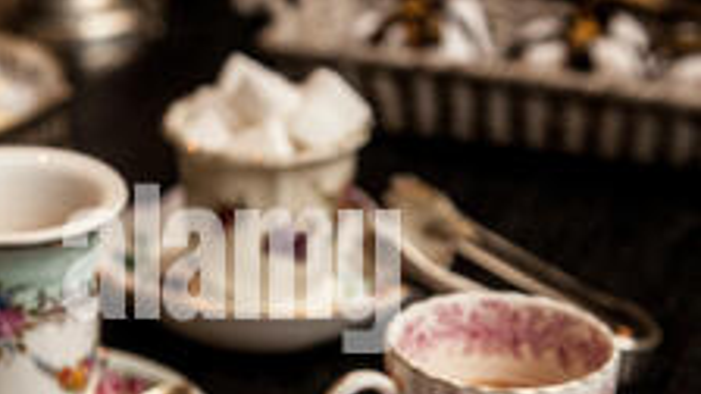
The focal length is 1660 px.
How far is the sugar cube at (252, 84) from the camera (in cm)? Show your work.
Edge pixels: (218, 72), (291, 114)
True size ~ 4.1 cm
Size in pixels = sqrt((291 - 218)**2 + (114 - 72)**2) = 84 px
Distance = focal length * true size / size in pixels = 1660 * 4.1 / 84 = 81.0 cm
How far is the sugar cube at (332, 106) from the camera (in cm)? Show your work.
Edge pixels: (326, 68), (326, 153)
True size ~ 4.1 cm
Size in pixels = 153 - 68 = 85 px
Distance = focal length * true size / size in pixels = 1660 * 4.1 / 85 = 80.1 cm
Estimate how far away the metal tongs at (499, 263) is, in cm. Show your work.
Edge pixels: (383, 202), (649, 356)
True size ~ 16.2 cm
Size in pixels = sqrt((649 - 383)**2 + (356 - 202)**2) = 307 px
Distance = focal length * true size / size in pixels = 1660 * 16.2 / 307 = 87.6 cm
